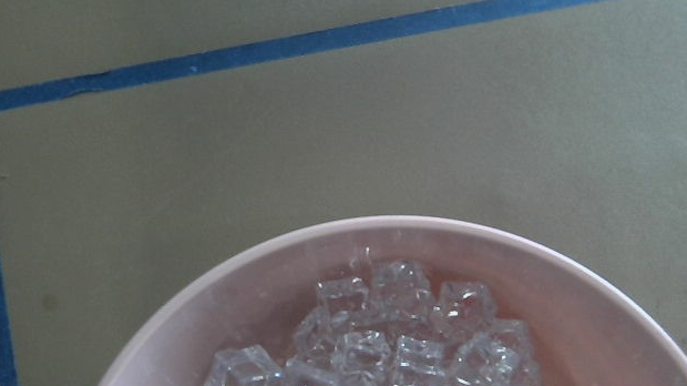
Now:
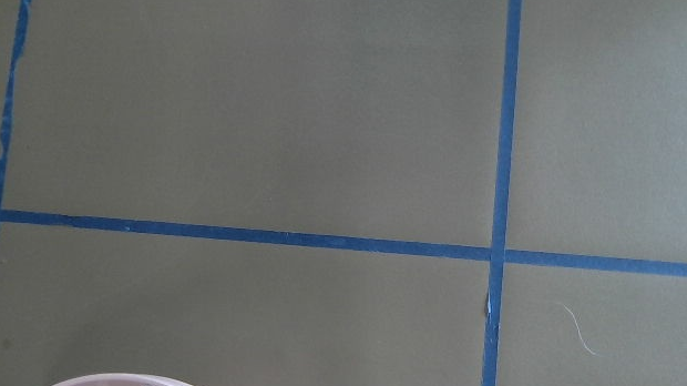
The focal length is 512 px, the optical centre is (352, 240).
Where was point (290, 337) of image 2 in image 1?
[505, 168]
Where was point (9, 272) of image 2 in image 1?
[19, 190]
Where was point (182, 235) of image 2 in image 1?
[285, 57]
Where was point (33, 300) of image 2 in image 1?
[72, 222]
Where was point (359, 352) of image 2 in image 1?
[620, 161]
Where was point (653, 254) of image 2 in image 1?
out of view
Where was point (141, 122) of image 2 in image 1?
out of view
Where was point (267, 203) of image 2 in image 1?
out of view
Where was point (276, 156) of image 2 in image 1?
out of view
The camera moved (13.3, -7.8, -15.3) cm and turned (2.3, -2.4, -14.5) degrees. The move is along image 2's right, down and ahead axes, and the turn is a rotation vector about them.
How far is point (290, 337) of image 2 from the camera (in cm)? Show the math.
Match in image 1: (505, 168)
Lens distortion: small
Without the rotation = (505, 168) rotated by (-2.3, 2.4, 14.5) degrees = (539, 231)
Shift in x = 539 - 290 = 249 px
Pixels from centre = 539 - 352 = 187 px
Depth = (focal length · move right - pixels from centre · move ahead) / shift = (512 · 13.3 - 187 · (-15.3)) / 249 = (6809.6 - (-2861.1)) / 249 = 9670.7 / 249 = 38.8 cm
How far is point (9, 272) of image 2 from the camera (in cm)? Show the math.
Match in image 1: (19, 190)
Lens distortion: small
Without the rotation = (19, 190) rotated by (-2.3, 2.4, 14.5) degrees = (70, 135)
Shift in y = 135 - 272 = -137 px
Pixels from centre = 135 - 240 = -105 px
Depth = (focal length · move down - pixels from centre · move ahead) / shift = (512 · (-7.8) - (-105) · (-15.3)) / (-137) = (-3993.6 - 1606.5) / (-137) = -5600.1 / (-137) = 40.9 cm
